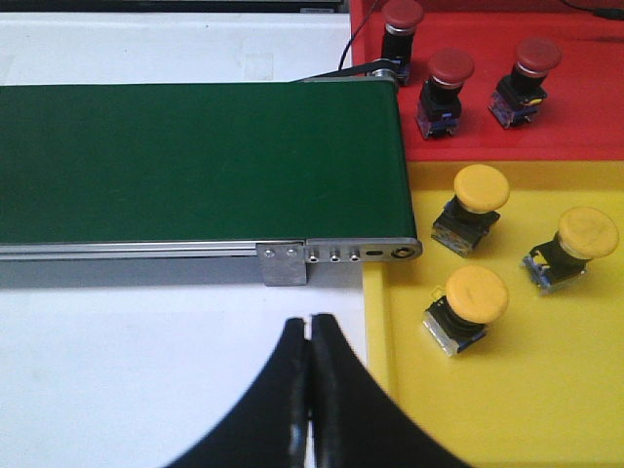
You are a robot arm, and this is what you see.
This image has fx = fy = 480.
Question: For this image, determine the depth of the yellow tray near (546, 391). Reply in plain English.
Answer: The distance between the camera and the yellow tray near (546, 391) comes out to 339 millimetres.

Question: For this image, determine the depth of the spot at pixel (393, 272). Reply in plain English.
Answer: The distance between the camera and the spot at pixel (393, 272) comes out to 389 millimetres.

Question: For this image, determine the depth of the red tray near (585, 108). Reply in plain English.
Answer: The distance between the camera and the red tray near (585, 108) comes out to 472 millimetres.

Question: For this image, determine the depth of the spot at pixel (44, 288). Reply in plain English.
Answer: The distance between the camera and the spot at pixel (44, 288) comes out to 386 millimetres.

